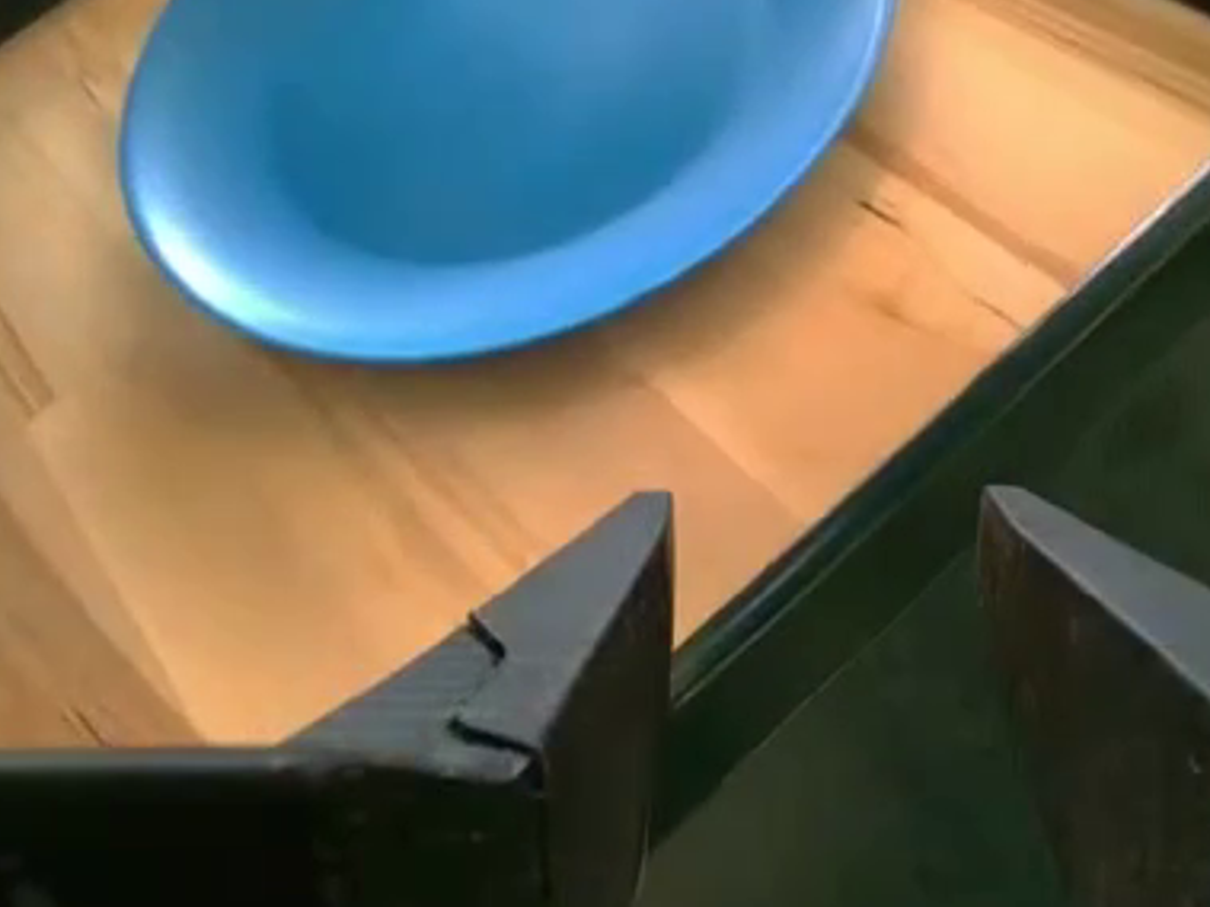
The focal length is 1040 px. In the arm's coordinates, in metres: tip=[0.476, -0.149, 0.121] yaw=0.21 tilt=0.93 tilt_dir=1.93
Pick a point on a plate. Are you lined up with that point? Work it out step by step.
Plate: at (512, 52)
Where the gripper would land, going straight down: (905, 760)
Offset right in the image ≈ -0.108 m
Offset up in the image ≈ 0.218 m
Image right, in the arm's axes = (cos(yaw), sin(yaw)) = (cos(0.21), sin(0.21)) = (0.978, 0.208)
Image up, in the arm's axes = (-sin(yaw), cos(yaw)) = (-0.208, 0.978)
Move = offset right · image right + offset up · image up = -0.108 · (0.978, 0.208) + 0.218 · (-0.208, 0.978) = (-0.151, 0.191) m
New position = tip + move = (0.476, -0.149) + (-0.151, 0.191) = (0.325, 0.042) m
Distance to move = √((-0.151)² + 0.191²) = 0.243 m
Lined up (within 0.02 m)? 0.243 ≥ 0.02, so no
